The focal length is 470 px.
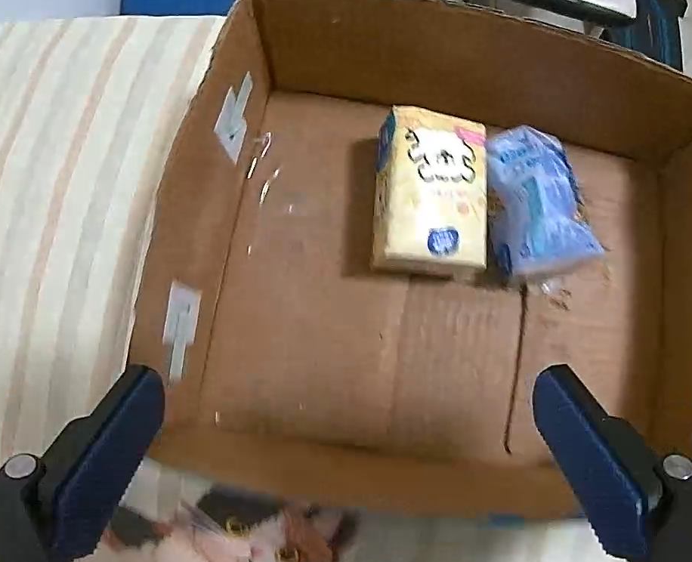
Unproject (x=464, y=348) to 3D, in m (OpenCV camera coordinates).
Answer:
(0.074, 0.043, 0.283)

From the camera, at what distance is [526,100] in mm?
269

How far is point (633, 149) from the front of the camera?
0.292 meters

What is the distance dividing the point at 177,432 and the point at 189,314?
6.5 centimetres

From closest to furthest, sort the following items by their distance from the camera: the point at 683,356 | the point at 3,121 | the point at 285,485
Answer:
the point at 285,485, the point at 683,356, the point at 3,121

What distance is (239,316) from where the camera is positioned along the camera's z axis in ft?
0.927

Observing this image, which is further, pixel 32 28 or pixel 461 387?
pixel 32 28

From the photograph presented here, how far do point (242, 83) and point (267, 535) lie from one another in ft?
0.928

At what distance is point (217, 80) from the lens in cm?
21.4

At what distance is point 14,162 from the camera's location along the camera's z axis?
0.995ft

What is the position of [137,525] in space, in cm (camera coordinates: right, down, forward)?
(-14.4, 17.4, 26.7)

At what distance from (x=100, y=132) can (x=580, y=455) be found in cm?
35.9

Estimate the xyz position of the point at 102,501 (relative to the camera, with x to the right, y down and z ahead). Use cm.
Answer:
(-4.9, 4.6, 7.7)

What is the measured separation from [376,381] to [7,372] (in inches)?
10.86

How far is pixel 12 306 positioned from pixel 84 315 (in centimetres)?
7.1

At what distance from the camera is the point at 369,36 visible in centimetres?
24.0

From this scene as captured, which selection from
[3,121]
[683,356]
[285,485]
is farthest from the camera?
[3,121]

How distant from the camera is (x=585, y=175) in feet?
0.986

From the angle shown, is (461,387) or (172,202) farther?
(461,387)

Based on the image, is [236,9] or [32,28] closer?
[236,9]

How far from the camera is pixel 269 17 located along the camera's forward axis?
233 mm

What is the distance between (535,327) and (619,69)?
0.564ft

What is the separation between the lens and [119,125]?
30.9 cm
